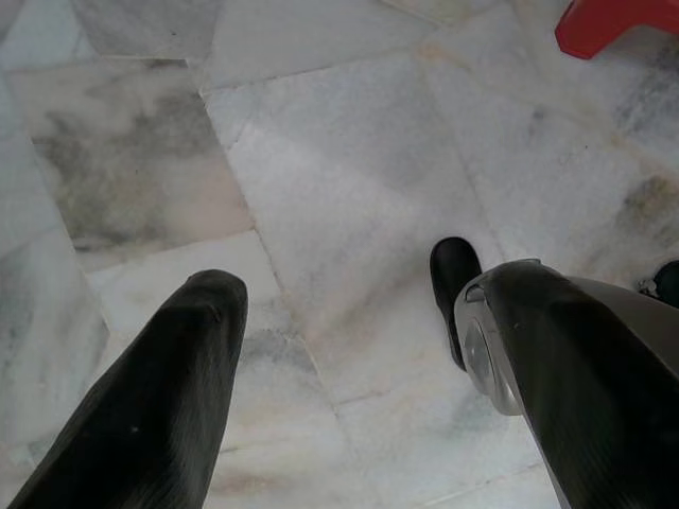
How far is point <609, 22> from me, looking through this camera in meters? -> 0.515
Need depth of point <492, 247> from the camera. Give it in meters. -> 0.620
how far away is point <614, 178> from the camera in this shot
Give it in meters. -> 0.598
